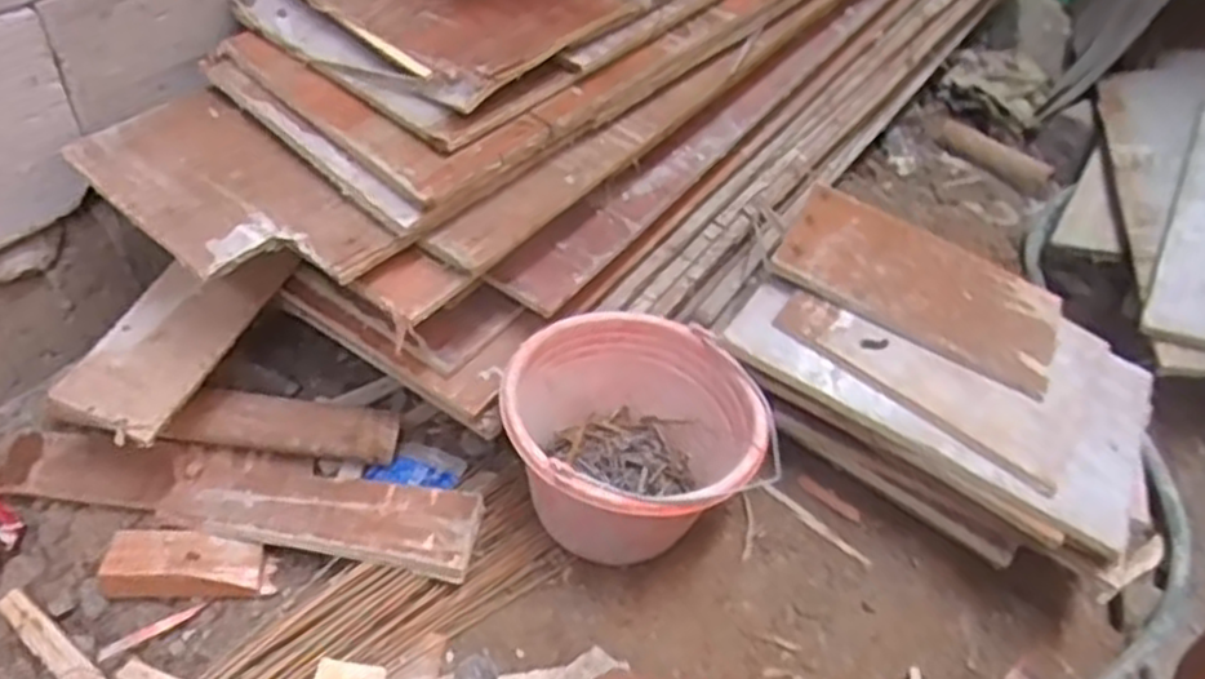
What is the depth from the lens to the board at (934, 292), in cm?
104.7
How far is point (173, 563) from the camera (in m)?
0.88
